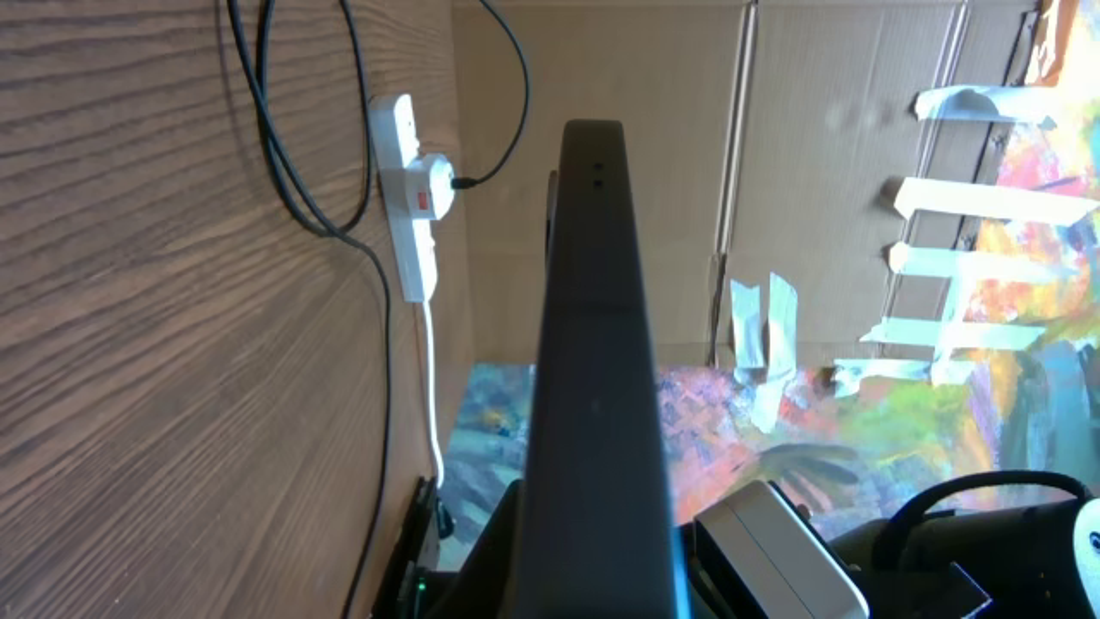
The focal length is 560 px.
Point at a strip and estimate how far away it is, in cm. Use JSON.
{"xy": [911, 332], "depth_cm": 106.6}
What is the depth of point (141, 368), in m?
0.224
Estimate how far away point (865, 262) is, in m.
0.998
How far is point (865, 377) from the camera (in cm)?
110.7
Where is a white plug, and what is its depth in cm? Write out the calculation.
Location: (415, 174)
Edge pixels: (385, 203), (452, 189)
Apparent size = √((452 − 385)² + (203 − 189)²) = 68 px
True size ≈ 6.3 cm
Distance = focal length × true size / apparent size = 560 × 6.3 / 68 = 51.9 cm
